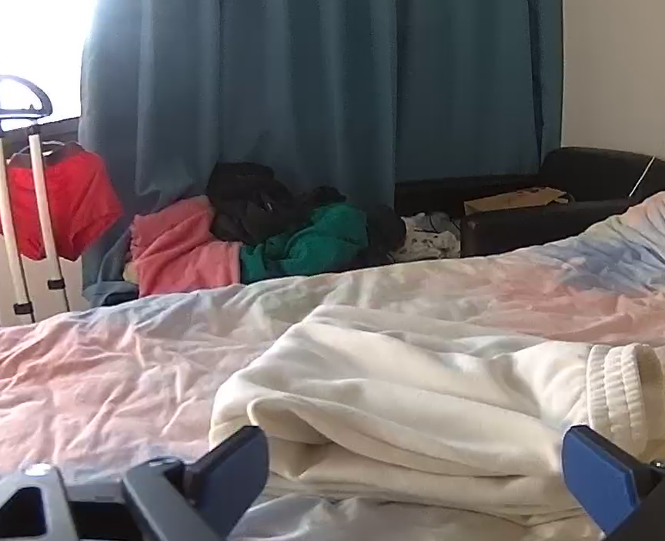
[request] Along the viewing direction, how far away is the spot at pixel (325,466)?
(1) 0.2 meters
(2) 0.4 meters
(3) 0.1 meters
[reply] 2
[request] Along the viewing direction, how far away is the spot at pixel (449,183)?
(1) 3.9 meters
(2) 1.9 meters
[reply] 2
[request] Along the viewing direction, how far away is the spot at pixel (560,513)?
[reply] 0.4 meters
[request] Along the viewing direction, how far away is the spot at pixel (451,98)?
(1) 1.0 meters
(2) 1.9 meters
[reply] 2
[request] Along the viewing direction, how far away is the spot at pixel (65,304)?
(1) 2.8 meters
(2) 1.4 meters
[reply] 2
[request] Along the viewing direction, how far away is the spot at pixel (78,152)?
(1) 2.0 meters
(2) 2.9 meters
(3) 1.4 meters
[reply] 3
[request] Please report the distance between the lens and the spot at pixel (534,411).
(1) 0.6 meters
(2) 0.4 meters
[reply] 2
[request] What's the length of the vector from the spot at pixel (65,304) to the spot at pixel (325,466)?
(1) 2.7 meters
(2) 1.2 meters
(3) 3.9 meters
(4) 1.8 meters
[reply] 2
